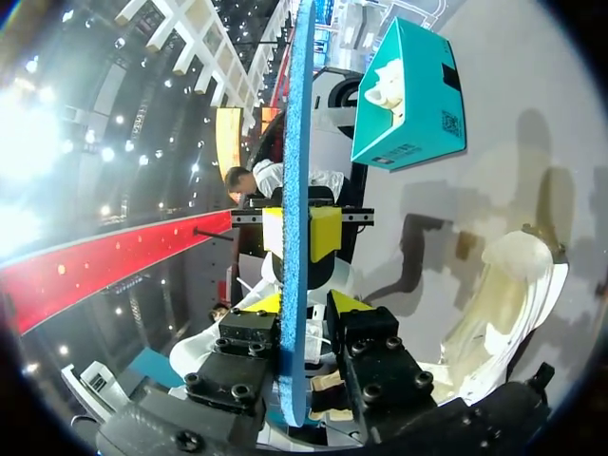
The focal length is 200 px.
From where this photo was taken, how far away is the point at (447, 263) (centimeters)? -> That's 29.5 cm.
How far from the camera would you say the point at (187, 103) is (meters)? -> Somewhere near 4.384 m.
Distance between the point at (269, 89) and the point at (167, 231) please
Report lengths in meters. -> Straight line: 5.709 m.
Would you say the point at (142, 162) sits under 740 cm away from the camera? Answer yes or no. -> Yes.
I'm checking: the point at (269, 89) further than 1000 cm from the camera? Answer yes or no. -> No.
